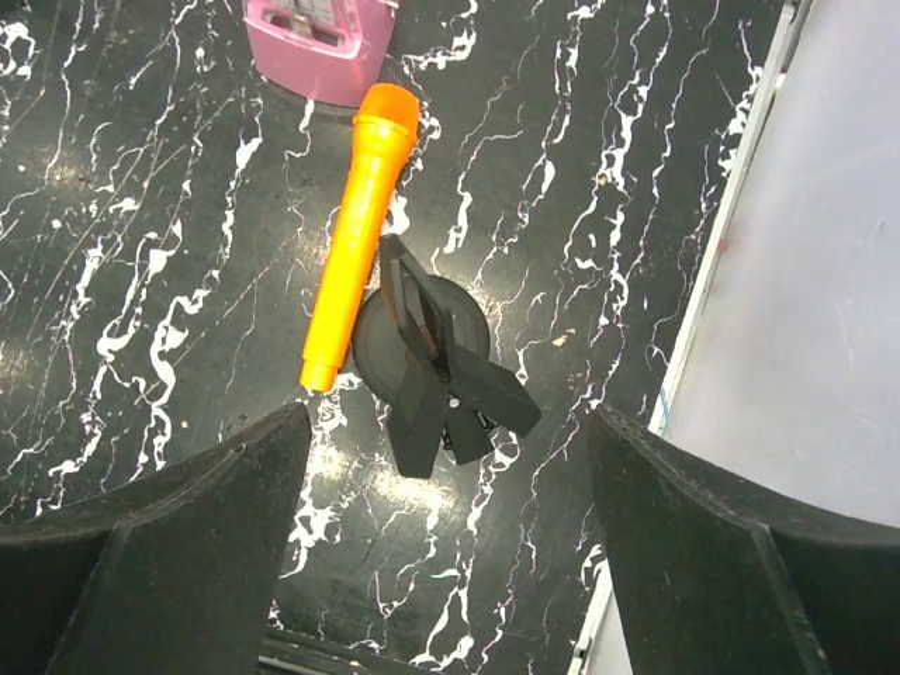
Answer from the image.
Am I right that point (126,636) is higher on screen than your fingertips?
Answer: No.
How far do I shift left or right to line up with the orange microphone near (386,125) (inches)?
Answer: Maybe 1.8 inches to the left.
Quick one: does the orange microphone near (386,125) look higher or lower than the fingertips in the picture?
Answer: In the picture, the orange microphone near (386,125) appears higher than the fingertips.
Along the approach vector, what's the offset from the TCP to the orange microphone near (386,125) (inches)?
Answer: 11.5 inches along the approach axis.
